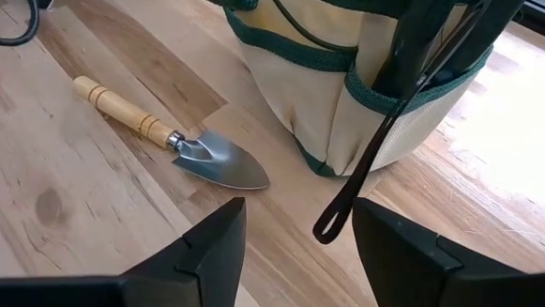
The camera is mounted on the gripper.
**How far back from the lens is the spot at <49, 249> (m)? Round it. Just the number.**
0.19

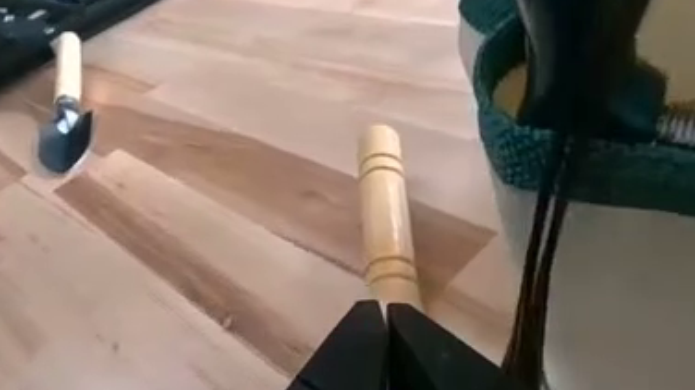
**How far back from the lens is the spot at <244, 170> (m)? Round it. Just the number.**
0.29

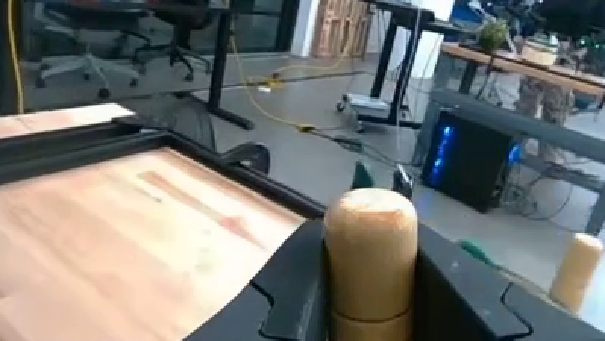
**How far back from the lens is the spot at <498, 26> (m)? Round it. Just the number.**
2.84

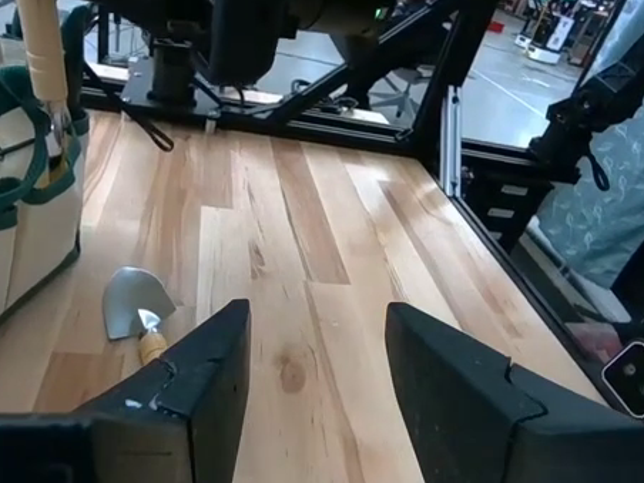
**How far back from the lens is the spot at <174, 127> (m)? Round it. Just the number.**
0.59

